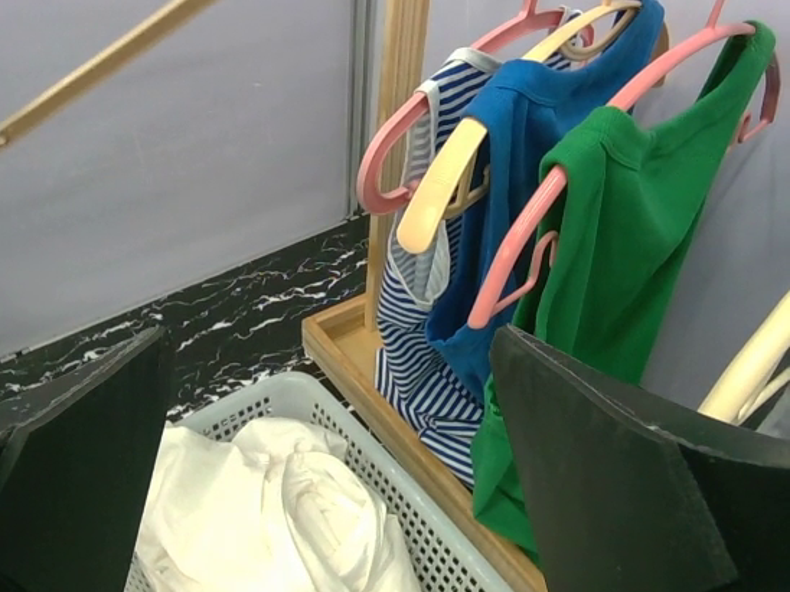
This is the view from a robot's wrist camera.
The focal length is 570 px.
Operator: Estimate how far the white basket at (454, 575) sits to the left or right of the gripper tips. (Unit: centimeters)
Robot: right: 10.7 centimeters
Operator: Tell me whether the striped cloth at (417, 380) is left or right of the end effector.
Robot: right
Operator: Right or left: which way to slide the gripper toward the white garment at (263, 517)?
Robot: left
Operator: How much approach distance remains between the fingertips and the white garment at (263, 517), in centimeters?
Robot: 6.5 centimeters
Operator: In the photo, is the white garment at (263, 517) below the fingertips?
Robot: yes
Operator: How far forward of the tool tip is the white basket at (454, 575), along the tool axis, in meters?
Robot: 0.026 meters
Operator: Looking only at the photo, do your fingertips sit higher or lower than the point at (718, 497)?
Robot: higher
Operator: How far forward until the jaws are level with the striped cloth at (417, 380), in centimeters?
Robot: 18.6 centimeters
